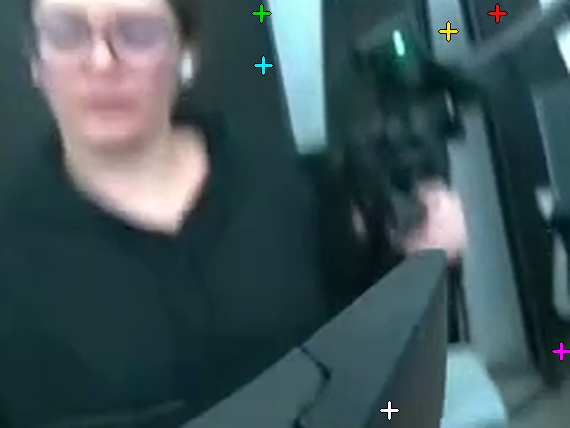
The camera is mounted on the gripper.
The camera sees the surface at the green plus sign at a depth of 2.43m.
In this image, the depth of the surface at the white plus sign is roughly 0.07m.
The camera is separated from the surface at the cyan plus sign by 2.36m.
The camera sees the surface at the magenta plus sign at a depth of 3.01m.
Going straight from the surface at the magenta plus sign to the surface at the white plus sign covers 3.19m.
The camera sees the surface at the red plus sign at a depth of 2.85m.
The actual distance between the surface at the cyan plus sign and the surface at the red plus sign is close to 1.05m.
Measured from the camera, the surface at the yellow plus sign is 2.95m away.
